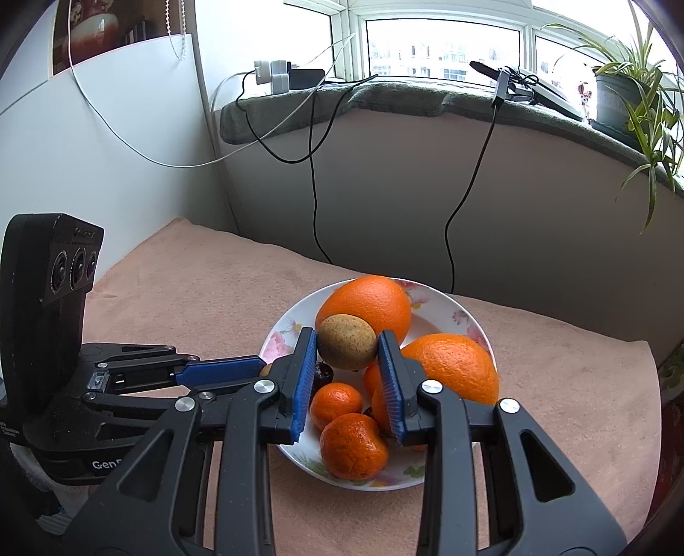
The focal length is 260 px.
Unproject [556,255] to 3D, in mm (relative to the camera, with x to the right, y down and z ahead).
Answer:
(309, -23, 292)

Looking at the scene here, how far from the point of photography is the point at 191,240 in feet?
1.281

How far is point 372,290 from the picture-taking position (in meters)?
0.184

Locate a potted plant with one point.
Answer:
(619,94)

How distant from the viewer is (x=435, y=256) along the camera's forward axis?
39.2 cm

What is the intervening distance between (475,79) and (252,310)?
1107 mm

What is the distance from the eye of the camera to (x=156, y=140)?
357mm

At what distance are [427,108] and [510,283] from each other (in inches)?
11.18

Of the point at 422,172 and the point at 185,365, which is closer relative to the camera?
the point at 185,365

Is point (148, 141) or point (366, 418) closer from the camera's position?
point (366, 418)

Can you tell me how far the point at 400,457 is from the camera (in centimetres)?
13.5

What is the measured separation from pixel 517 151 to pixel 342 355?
31.4cm

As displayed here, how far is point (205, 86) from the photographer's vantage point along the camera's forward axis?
1.280 feet

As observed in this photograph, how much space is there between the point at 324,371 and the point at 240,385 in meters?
0.077

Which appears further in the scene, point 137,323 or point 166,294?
point 166,294

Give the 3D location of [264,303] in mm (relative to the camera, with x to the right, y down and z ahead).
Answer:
(-86, 36, 274)

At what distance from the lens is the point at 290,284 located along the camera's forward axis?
0.961 feet

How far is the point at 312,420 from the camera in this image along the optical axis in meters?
0.166
